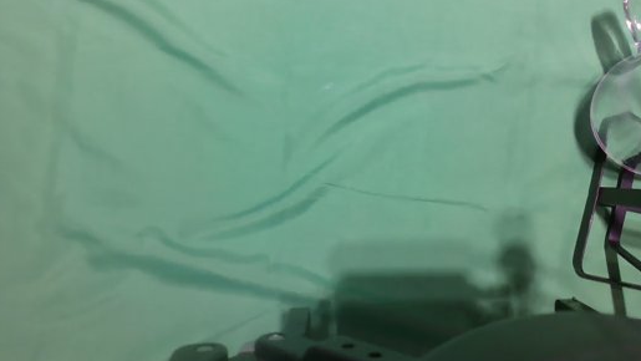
what's the real distance the surface at (232, 232) to the surface at (255, 4)
Round it.
=> 17 cm.
Depth of the surface at (494, 110) from the viewer? Round it.
=> 42 cm.
Tell me which of the surface at (41, 337) and the surface at (635, 18) is more distant from the lens.
=> The surface at (41, 337).
Please determine how far apart the surface at (494, 110) and the surface at (635, 18) are. Round it.
=> 11 cm.
